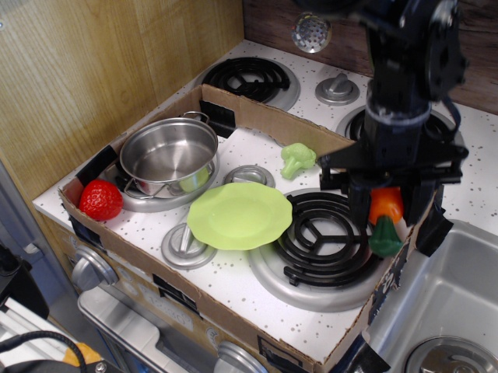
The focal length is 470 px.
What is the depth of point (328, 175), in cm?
34.6
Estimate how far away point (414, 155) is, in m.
0.318
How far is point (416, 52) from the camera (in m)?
0.280
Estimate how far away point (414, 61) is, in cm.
27.3
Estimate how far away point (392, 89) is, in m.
0.286
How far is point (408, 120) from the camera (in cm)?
28.9
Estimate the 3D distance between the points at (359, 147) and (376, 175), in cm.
2.4
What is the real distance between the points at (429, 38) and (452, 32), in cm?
1.9
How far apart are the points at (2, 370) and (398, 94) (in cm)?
27.1
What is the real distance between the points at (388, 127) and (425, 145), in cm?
5.9
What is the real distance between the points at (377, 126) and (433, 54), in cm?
6.3
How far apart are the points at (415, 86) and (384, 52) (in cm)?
2.8
